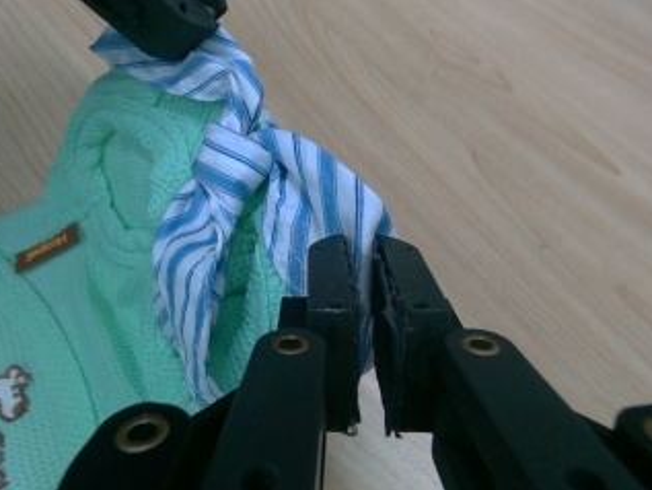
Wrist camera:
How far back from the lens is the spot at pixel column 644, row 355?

18.6 cm

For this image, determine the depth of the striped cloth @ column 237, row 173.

10.0 cm

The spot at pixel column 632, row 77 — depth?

25.5 cm

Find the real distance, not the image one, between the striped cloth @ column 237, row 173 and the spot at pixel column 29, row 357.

13.9 cm

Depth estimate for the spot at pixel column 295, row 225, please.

9.8 cm

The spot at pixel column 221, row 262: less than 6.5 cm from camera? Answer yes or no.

no

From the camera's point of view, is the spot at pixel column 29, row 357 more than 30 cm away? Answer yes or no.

no

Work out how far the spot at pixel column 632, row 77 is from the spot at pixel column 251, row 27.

22.2 cm

